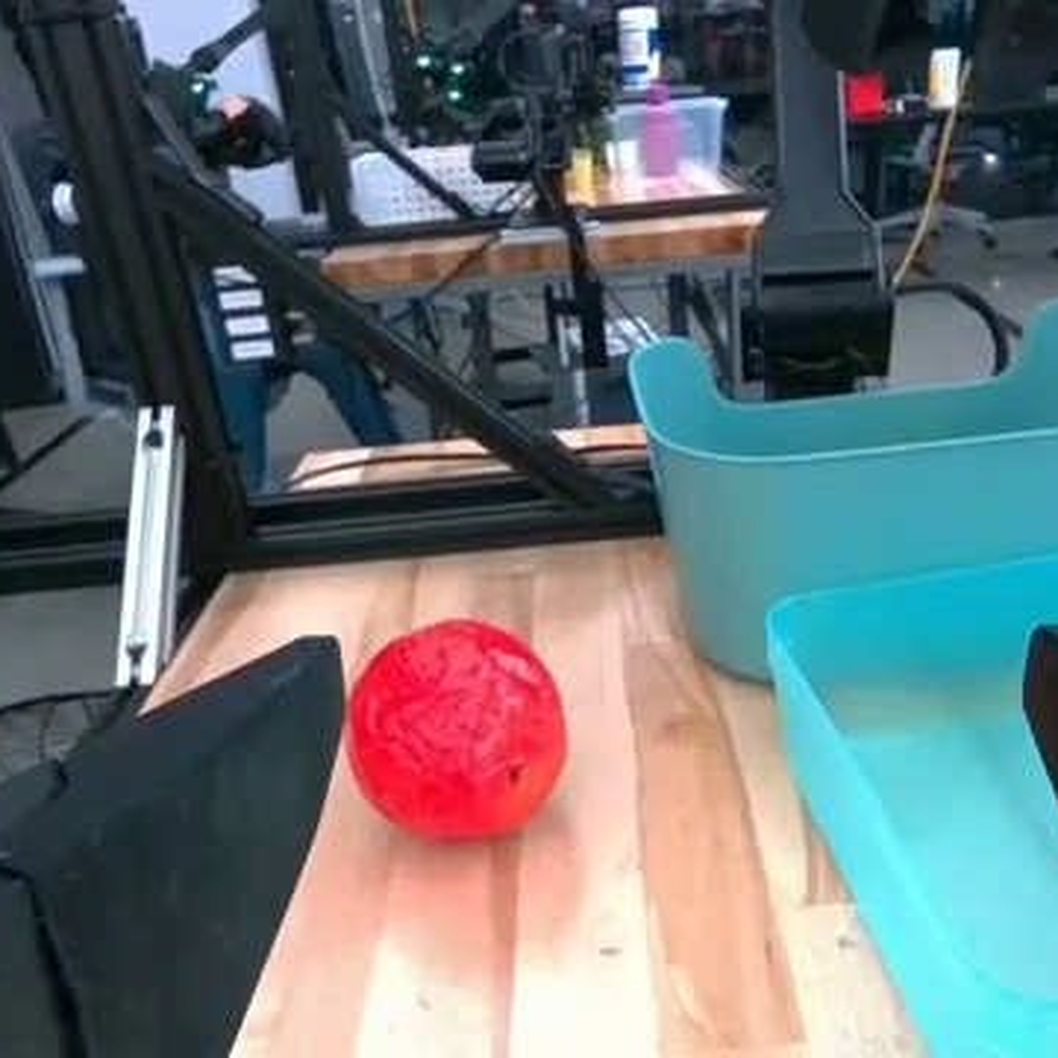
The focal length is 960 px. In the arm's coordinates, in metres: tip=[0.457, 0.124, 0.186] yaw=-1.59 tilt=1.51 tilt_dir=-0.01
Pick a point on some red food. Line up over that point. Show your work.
Red food: pixel (456, 706)
Going straight down, the gripper lands: below the image
Error right in the image ≈ -0.079 m
Error up in the image ≈ 0.181 m
Image right, in the arm's axes = (cos(yaw), sin(yaw)) = (cos(-1.59), sin(-1.59)) = (-0.019, -1.000)
Image up, in the arm's axes = (-sin(yaw), cos(yaw)) = (1.000, -0.019)
Move = error right × image right + error up × image up = -0.079 × (-0.019, -1.000) + 0.181 × (1.000, -0.019) = (0.183, 0.076) m
Goal = tip + move = (0.457, 0.124) + (0.183, 0.076) = (0.640, 0.200) m
Distance to move = √(0.183² + 0.076²) = 0.198 m
Lined up to begin with (within 0.02 m)? 0.198 ≥ 0.02, so no
